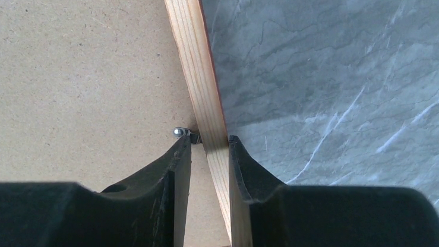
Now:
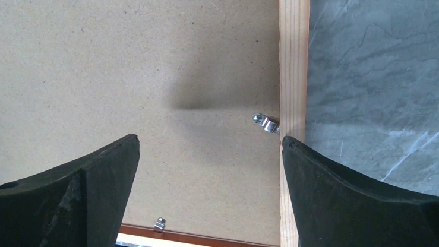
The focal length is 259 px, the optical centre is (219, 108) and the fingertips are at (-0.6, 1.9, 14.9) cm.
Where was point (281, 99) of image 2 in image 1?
[196, 110]
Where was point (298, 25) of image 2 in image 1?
[193, 32]
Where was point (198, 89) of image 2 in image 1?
[107, 114]
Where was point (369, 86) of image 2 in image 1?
[278, 81]
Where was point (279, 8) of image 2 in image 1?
[170, 16]
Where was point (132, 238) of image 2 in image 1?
out of view
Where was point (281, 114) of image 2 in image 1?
[198, 124]
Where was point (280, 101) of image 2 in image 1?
[195, 112]
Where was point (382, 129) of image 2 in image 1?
[298, 118]
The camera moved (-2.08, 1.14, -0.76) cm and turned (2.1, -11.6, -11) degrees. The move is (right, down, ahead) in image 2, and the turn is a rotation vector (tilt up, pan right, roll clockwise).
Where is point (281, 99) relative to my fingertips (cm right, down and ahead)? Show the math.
In image 1: (196, 110)
Lens distortion: small
With the camera's turn undone = (196, 110) rotated by (-2.1, 11.6, 11) degrees = (247, 120)
Shift in x = 247 - 281 = -34 px
Pixels from centre = 247 - 219 = 28 px
Depth = (focal length × move right - pixels from centre × move ahead) / shift = (259 × (-2.08) - 28 × (-0.76)) / (-34) = (-538.72 - (-21.28)) / (-34) = -517.44 / (-34) = 15.2 cm
Right of the camera = (x - centre x) × depth / focal length = (281 - 219) × 15.2 / 259 = 3.6 cm
Down from the camera = (y - centre y) × depth / focal length = (99 - 108) × 15.2 / 259 = -0.5 cm
Offset = (right, down, depth) - fingertips = (3.6, -0.5, 15.2) - (-0.6, 1.9, 14.9) = (4.2, -2.4, 0.3) cm
Between the fingers? no
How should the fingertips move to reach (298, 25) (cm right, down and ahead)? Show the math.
In image 1: (193, 32)
Lens distortion: small
With the camera's turn undone = (193, 32) rotated by (-2.1, 11.6, 11) degrees = (259, 43)
Shift in x = 259 - 298 = -39 px
Pixels from centre = 259 - 219 = 40 px
Depth = (focal length × move right - pixels from centre × move ahead) / shift = (259 × (-2.08) - 40 × (-0.76)) / (-39) = (-538.72 - (-30.4)) / (-39) = -508.32 / (-39) = 13.0 cm
Right of the camera = (x - centre x) × depth / focal length = (298 - 219) × 13.0 / 259 = 4.0 cm
Down from the camera = (y - centre y) × depth / focal length = (25 - 108) × 13.0 / 259 = -4.2 cm
Offset = (right, down, depth) - fingertips = (4.0, -4.2, 13.0) - (-0.6, 1.9, 14.9) = (4.6, -6.1, -1.9) cm
Between the fingers? no
